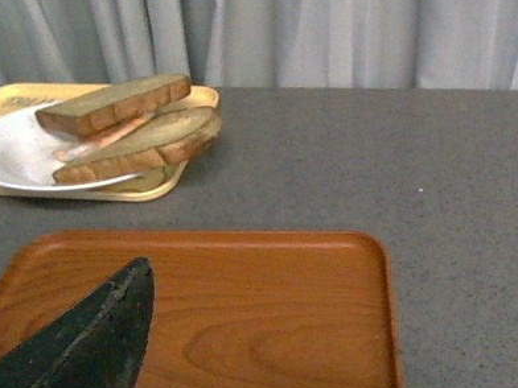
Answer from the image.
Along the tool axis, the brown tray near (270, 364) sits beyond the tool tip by 0.16 meters.
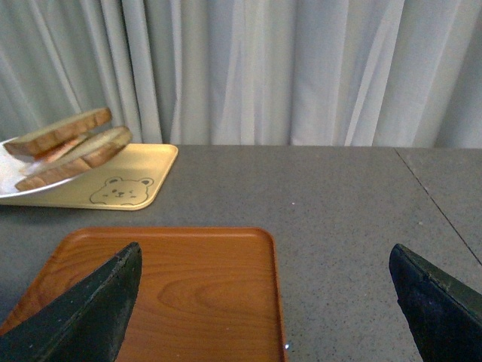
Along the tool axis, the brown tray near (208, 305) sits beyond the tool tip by 0.16 meters.
